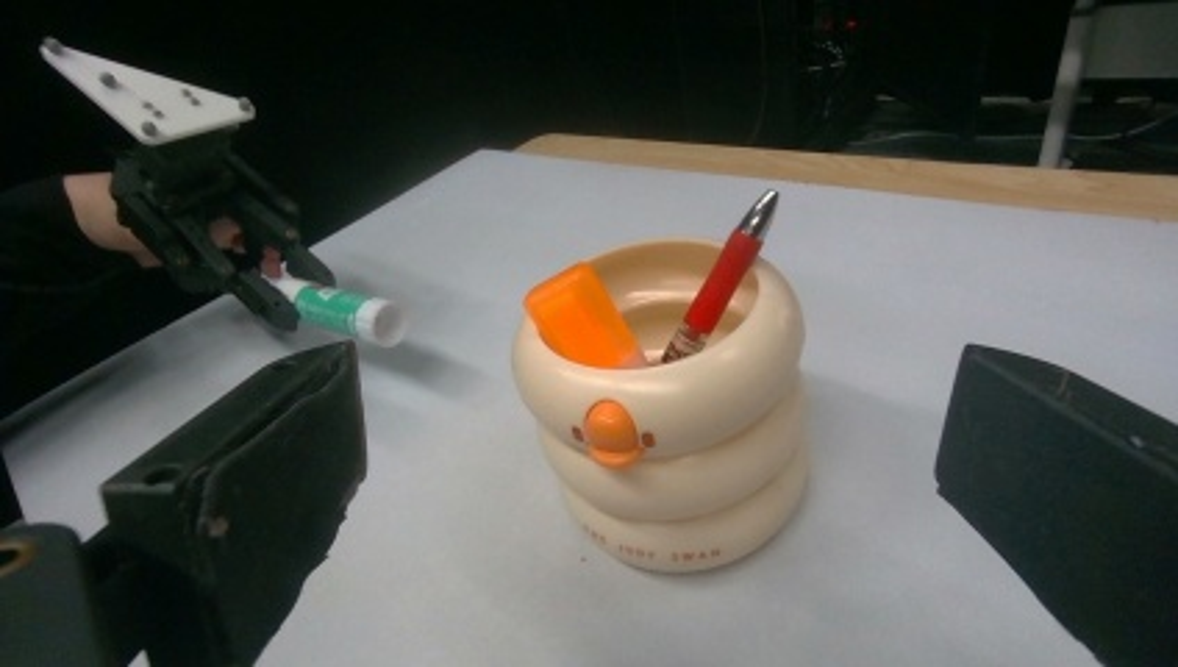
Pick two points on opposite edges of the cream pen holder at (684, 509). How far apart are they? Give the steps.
Physical span ≈ 12.4 cm
Opposite edges: (653, 243), (668, 571)
Span in the image = √((668 - 653)² + (571 - 243)²) = 328 px
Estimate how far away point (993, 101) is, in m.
1.824
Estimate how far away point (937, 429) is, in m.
0.256
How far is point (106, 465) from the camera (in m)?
0.376
